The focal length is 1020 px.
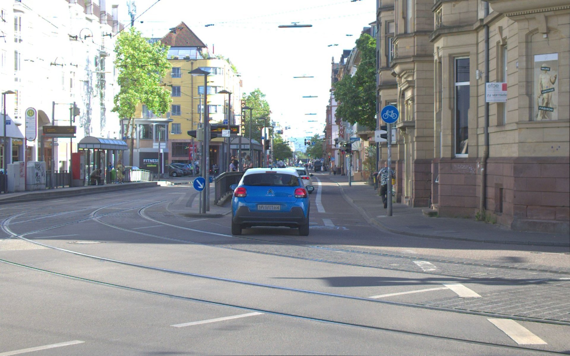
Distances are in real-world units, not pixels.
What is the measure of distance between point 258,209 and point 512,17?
8.97 m

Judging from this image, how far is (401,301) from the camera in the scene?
40.4 ft

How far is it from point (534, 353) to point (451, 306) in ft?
8.59

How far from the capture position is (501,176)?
26.9 meters

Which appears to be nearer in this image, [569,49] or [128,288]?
[128,288]

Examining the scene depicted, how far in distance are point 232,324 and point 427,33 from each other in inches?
1107

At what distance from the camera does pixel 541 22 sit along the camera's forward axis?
76.0 ft

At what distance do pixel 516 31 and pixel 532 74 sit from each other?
7.37 feet

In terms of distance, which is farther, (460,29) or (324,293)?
(460,29)

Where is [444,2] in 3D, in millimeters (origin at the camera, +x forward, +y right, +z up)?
(30917, 4909, 5184)

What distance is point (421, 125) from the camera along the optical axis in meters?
38.0

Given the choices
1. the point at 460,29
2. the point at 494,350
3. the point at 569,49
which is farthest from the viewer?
the point at 460,29

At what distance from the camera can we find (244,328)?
34.2 ft

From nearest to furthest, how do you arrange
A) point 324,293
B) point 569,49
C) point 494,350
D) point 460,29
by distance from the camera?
1. point 494,350
2. point 324,293
3. point 569,49
4. point 460,29

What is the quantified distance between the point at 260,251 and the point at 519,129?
30.4ft

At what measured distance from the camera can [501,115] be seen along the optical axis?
27326 millimetres

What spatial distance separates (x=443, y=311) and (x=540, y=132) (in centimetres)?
1281

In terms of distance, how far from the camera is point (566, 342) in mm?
9665

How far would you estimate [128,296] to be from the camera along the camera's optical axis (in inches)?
499

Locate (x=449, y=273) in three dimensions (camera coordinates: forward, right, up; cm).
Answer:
(1521, 249, -147)

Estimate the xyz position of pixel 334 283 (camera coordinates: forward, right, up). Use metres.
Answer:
(14.12, 0.72, -1.51)

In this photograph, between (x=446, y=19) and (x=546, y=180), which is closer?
(x=546, y=180)

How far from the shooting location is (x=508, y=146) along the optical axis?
2635 cm
